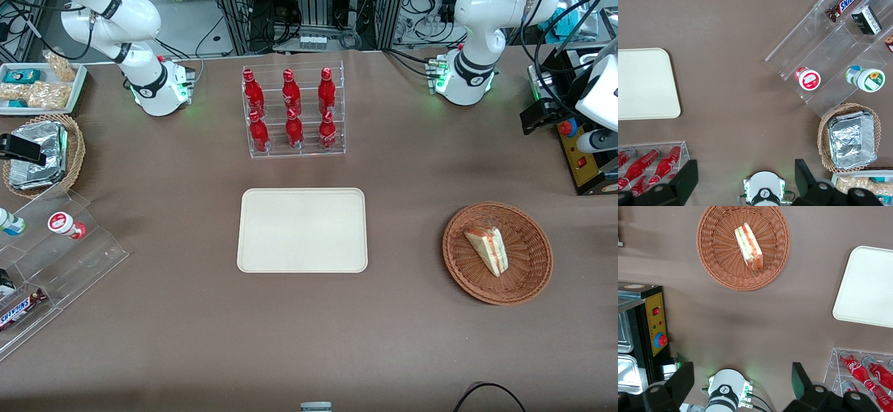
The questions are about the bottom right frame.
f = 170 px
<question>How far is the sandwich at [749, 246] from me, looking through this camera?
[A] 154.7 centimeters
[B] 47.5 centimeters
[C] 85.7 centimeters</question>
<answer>[B] 47.5 centimeters</answer>
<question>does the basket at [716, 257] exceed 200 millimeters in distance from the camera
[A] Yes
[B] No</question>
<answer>[A] Yes</answer>
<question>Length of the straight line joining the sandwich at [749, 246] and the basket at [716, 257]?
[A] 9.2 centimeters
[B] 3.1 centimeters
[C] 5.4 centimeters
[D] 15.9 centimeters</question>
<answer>[D] 15.9 centimeters</answer>
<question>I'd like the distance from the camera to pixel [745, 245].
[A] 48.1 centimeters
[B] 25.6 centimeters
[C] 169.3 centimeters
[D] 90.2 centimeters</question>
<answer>[A] 48.1 centimeters</answer>
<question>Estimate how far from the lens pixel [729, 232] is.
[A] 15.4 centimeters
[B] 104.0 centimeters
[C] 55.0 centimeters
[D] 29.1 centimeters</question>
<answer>[C] 55.0 centimeters</answer>
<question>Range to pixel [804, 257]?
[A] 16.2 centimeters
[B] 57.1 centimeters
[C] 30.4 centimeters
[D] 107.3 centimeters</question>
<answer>[B] 57.1 centimeters</answer>
